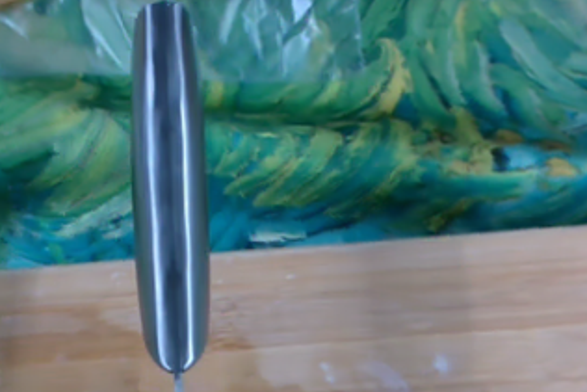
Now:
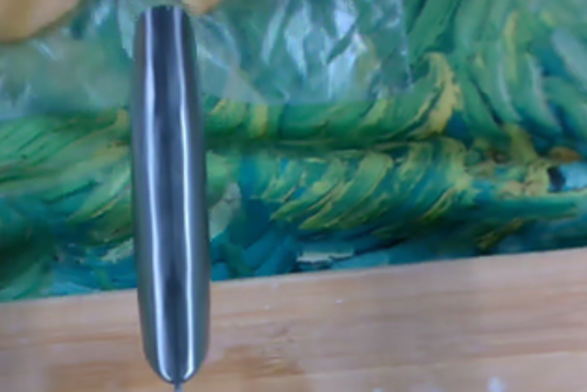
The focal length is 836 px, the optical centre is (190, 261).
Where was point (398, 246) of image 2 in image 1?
[350, 226]
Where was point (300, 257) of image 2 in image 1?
[253, 236]
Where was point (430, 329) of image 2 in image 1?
[378, 305]
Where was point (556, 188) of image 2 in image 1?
[500, 168]
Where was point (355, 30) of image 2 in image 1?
[311, 14]
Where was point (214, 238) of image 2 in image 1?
hidden
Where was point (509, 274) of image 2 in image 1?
[458, 251]
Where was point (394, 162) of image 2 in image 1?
[344, 140]
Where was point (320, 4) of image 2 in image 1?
out of view
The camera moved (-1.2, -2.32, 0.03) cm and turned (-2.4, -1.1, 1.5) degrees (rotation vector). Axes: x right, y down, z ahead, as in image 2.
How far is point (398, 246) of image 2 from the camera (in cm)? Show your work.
Match in image 1: (350, 226)
Lens distortion: small
With the camera's turn undone = (350, 226) rotated by (2.4, 1.1, -1.5) degrees = (366, 186)
Shift in y = 186 - 246 = -60 px
Pixels from centre = 186 - 261 = -75 px
Depth = (focal length * move down - pixels from centre * move ahead) / shift = (836 * (-2.32) - (-75) * 0.03) / (-60) = (-1939.52 - (-2.25)) / (-60) = -1937.27 / (-60) = 32.3 cm
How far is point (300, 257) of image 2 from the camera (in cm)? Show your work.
Match in image 1: (253, 236)
Lens distortion: small
With the camera's turn undone = (253, 236) rotated by (2.4, 1.1, -1.5) degrees = (268, 199)
Shift in y = 199 - 257 = -58 px
Pixels from centre = 199 - 261 = -62 px
Depth = (focal length * move down - pixels from centre * move ahead) / shift = (836 * (-2.32) - (-62) * 0.03) / (-58) = (-1939.52 - (-1.86)) / (-58) = -1937.66 / (-58) = 33.4 cm
